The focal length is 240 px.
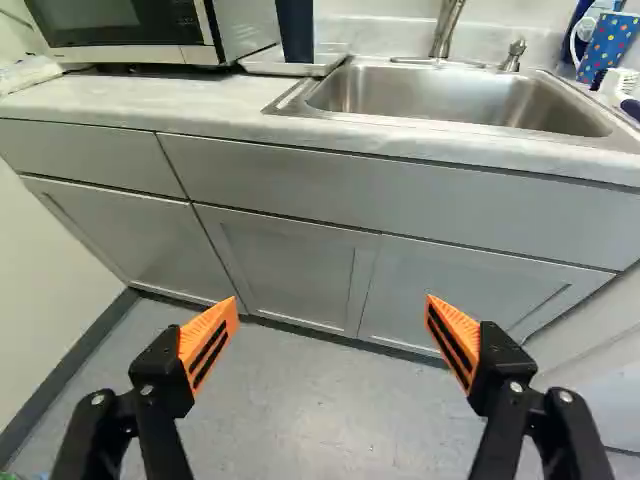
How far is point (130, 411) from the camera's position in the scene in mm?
101

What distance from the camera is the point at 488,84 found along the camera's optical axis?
59.4cm

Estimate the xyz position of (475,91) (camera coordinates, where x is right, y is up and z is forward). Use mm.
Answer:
(381, 412, 611)

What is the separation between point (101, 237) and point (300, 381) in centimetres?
77.9

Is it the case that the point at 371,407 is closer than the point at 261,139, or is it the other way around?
the point at 261,139

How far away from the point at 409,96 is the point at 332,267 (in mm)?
519

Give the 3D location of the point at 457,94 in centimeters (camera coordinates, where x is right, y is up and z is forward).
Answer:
(34.0, 41.2, 62.4)

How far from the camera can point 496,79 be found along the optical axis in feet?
1.914

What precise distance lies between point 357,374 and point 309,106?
845 millimetres

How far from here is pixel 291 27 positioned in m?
0.473

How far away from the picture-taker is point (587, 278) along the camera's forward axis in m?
0.462

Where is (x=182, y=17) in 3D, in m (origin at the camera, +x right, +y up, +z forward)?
(-0.260, 0.414, 0.410)

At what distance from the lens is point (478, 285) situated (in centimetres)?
54.1

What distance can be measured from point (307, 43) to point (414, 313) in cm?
70.2

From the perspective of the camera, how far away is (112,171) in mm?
491

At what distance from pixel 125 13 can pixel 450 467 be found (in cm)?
134.7

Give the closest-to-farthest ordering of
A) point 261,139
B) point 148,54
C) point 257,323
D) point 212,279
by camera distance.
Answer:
point 261,139
point 148,54
point 212,279
point 257,323

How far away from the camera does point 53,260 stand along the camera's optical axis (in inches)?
28.47

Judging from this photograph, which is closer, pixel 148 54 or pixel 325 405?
pixel 148 54

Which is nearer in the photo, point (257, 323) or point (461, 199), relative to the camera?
point (461, 199)

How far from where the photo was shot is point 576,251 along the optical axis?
1.394 feet

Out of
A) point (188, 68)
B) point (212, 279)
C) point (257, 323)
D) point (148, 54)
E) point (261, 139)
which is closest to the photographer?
point (261, 139)

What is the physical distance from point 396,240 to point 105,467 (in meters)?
0.459
